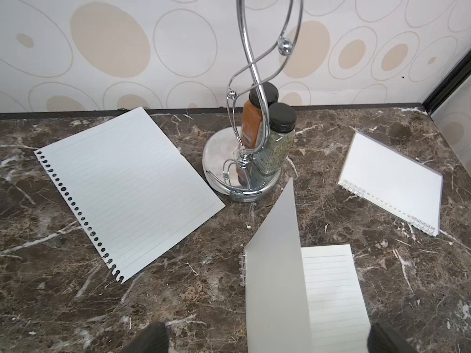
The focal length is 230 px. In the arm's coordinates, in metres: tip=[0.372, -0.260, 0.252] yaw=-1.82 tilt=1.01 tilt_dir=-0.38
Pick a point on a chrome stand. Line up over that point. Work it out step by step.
Chrome stand: at (225, 170)
Where the gripper would land: (228, 342)
Offset right in the picture ≈ -0.025 m
Offset up in the picture ≈ 0.237 m
Picture right, in the arm's axes = (cos(yaw), sin(yaw)) = (cos(-1.82), sin(-1.82)) = (-0.247, -0.969)
Picture up, in the arm's axes = (-sin(yaw), cos(yaw)) = (0.969, -0.247)
Move = offset right × picture right + offset up × picture up = -0.025 × (-0.247, -0.969) + 0.237 × (0.969, -0.247) = (0.236, -0.034) m
Target = tip + move = (0.372, -0.260) + (0.236, -0.034) = (0.608, -0.294) m
Length of the move = √(0.236² + (-0.034)²) = 0.238 m
Lined up before moving (within 0.02 m)? 0.238 ≥ 0.02, so no
